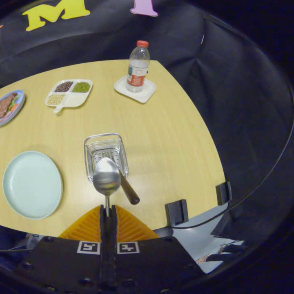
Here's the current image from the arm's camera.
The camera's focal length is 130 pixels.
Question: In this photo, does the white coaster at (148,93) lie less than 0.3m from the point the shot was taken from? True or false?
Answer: False.

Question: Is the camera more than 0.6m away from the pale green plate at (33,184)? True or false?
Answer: False.

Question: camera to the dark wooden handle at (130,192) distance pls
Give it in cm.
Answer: Roughly 16.3cm from the viewpoint.

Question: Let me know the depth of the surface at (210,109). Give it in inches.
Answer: 31.4in from the camera.

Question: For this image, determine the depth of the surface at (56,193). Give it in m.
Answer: The camera is 0.242m from the surface at (56,193).

